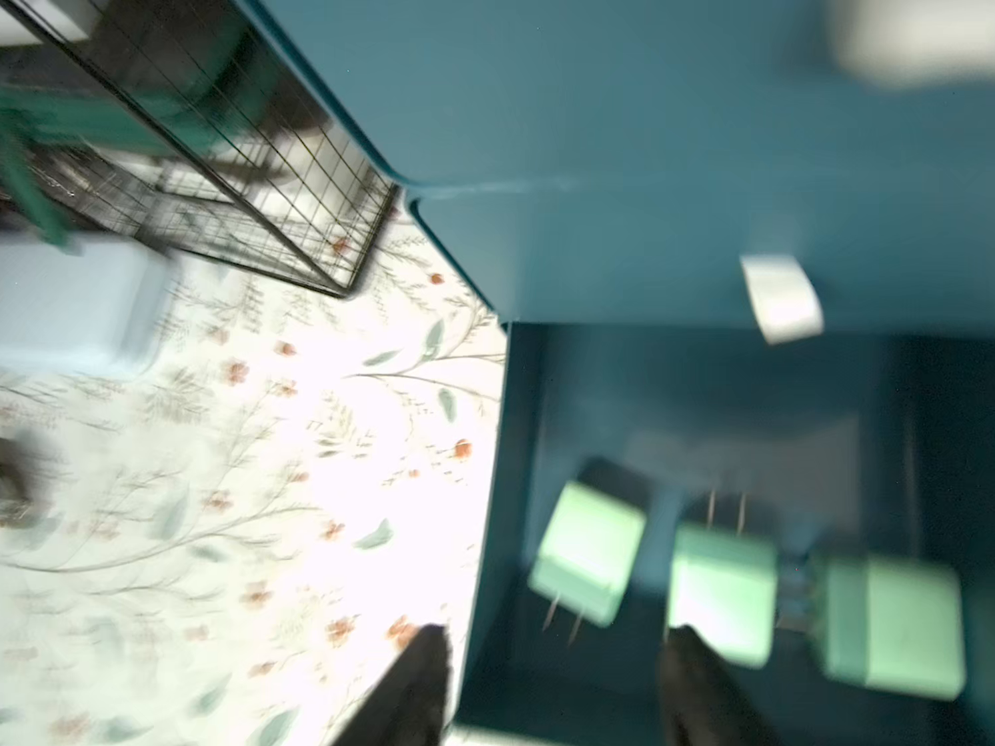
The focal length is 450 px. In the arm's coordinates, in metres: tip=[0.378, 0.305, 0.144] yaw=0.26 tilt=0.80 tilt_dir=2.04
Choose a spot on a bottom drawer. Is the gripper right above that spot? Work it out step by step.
Bottom drawer: pixel (862, 431)
Spot straight below the gripper: (617, 598)
Error right in the image ≈ 0.116 m
Error up in the image ≈ 0.070 m
Image right, in the arm's axes = (cos(yaw), sin(yaw)) = (cos(0.26), sin(0.26)) = (0.966, 0.257)
Image up, in the arm's axes = (-sin(yaw), cos(yaw)) = (-0.257, 0.966)
Move = error right * image right + error up * image up = 0.116 * (0.966, 0.257) + 0.070 * (-0.257, 0.966) = (0.094, 0.097) m
New position = tip + move = (0.378, 0.305) + (0.094, 0.097) = (0.472, 0.402) m
Distance to move = sqrt(0.094^2 + 0.097^2) = 0.135 m
Lined up (within 0.02 m)? 0.135 >= 0.02, so no
